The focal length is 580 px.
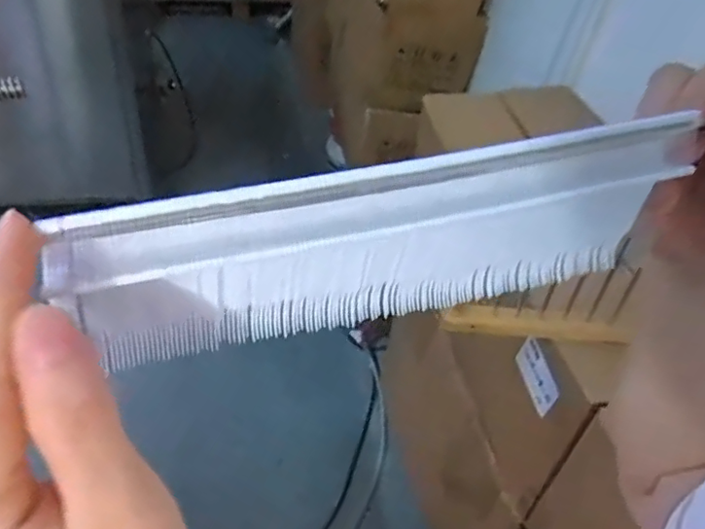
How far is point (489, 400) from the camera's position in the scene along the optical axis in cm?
93.3

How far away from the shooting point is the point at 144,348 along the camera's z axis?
0.674ft

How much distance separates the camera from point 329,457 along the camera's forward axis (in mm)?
1426

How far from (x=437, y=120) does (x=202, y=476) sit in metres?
0.928

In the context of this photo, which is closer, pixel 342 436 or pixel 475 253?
pixel 475 253

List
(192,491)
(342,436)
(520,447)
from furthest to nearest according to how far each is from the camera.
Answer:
(342,436) > (192,491) > (520,447)

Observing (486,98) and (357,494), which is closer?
(486,98)

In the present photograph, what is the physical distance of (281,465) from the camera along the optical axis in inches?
54.30

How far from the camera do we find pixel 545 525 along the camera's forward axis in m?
0.833

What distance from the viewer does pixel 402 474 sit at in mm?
1491

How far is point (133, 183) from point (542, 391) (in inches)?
70.58

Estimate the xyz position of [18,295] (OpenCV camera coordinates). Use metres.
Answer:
(-0.086, 0.008, 0.143)

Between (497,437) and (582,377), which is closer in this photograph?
(582,377)

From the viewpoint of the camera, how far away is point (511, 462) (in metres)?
0.920

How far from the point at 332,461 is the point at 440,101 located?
0.884m

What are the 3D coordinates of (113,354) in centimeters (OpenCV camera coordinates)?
(-8.7, 3.3, 20.3)

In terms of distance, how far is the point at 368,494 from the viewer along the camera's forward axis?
1456mm

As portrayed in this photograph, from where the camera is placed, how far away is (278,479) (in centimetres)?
136.7

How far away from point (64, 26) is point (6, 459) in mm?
2702

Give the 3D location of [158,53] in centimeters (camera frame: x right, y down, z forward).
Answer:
(-68.1, -73.8, 197.5)

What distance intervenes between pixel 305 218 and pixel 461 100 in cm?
101.8

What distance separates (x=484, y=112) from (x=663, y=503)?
0.898 meters

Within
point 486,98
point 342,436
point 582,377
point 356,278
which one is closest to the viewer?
point 356,278
